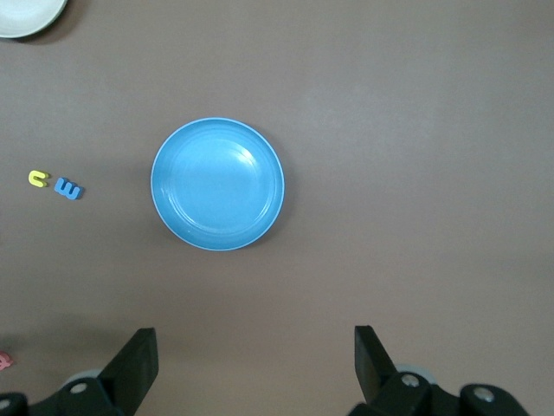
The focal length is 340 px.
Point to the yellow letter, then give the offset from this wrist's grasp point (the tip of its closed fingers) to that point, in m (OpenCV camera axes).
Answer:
(38, 179), offset (-0.365, -0.106, 0.354)

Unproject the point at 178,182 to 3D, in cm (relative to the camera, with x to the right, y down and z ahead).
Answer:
(-15.3, -4.1, 51.1)

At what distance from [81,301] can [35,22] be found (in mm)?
429

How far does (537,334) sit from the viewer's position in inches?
21.58

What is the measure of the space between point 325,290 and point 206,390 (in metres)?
0.279

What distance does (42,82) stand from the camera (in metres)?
0.497

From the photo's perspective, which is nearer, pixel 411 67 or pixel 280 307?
pixel 411 67

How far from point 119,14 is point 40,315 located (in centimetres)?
50.4

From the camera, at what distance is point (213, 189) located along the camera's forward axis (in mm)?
515

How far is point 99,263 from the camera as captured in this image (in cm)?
54.7

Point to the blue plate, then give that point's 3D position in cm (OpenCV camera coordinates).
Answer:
[216, 185], at (-9.5, -3.7, 51.3)

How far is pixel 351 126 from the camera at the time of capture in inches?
19.59

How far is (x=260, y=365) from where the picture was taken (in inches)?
22.54

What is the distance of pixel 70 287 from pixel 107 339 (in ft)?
0.358

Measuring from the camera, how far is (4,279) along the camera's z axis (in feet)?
1.824

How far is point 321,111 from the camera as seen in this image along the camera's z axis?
19.49 inches

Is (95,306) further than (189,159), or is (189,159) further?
(95,306)

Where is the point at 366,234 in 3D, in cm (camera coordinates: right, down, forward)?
(13.7, 3.9, 52.6)

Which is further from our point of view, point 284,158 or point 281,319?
point 281,319
